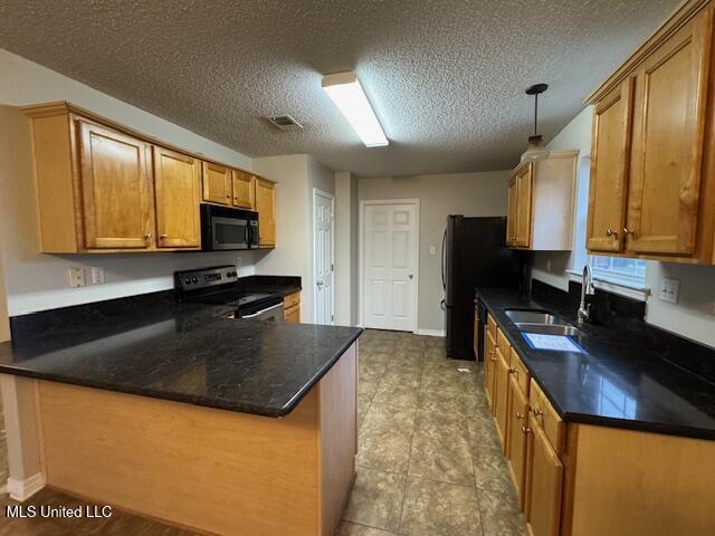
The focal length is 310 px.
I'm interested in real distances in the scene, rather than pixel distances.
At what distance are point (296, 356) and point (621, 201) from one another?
156cm

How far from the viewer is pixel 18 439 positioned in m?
1.60

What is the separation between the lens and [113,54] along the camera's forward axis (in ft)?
5.54

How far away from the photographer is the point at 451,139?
3080mm

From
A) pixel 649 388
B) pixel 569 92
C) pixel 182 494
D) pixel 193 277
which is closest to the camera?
pixel 649 388

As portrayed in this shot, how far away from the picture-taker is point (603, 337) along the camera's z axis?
1790mm

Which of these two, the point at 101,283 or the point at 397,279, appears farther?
the point at 397,279

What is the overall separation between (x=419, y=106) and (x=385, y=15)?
3.26 feet

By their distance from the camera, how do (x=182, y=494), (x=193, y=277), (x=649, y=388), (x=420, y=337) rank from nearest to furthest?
(x=649, y=388) → (x=182, y=494) → (x=193, y=277) → (x=420, y=337)

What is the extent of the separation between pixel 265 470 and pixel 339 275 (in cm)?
342

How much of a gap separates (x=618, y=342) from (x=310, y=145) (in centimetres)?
304

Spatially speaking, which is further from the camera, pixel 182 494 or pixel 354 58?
pixel 354 58

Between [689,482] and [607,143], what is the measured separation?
1.33 meters

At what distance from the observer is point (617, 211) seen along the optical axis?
1333 millimetres

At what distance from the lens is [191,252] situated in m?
2.95

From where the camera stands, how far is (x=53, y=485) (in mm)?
1645

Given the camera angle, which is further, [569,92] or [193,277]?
[193,277]

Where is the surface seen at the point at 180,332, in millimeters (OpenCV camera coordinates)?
(-1087, 394, 1905)

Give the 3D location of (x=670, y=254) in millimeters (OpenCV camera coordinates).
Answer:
(1065, -47, 1055)

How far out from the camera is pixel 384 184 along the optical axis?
491 cm

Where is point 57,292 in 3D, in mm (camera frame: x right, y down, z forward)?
(-1814, 145, 1877)

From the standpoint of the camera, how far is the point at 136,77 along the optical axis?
6.33 feet

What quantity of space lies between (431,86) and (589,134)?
1.23 meters
